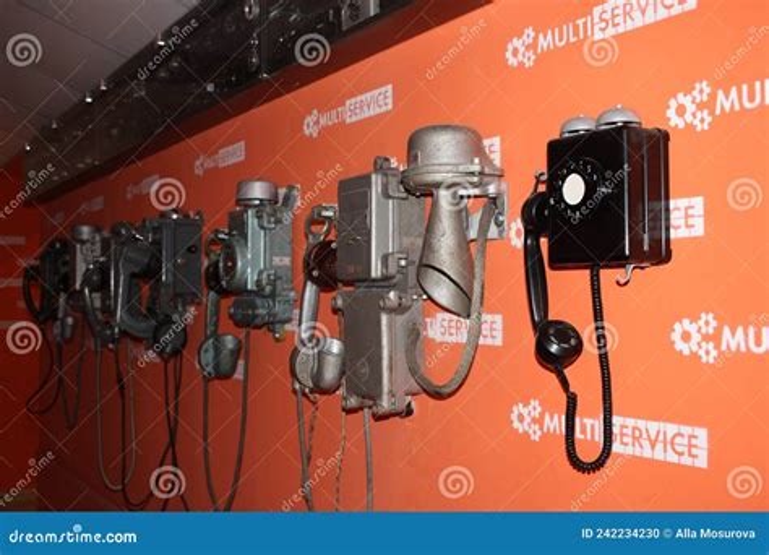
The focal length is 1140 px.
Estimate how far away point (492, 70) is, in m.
2.001
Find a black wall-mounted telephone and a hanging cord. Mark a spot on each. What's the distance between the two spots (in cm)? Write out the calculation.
Black wall-mounted telephone: pixel (596, 234), depth ≈ 171.3 cm
Hanging cord: pixel (602, 390), depth ≈ 174.5 cm
Offset in the image plane ≈ 23.8 cm
Depth offset = 174.5 - 171.3 = 3.2 cm
Distance = √(offset in the image plane² + depth offset²) = √(23.8² + 3.2²) = 24.0 cm
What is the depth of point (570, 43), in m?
1.853
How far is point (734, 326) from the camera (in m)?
1.641
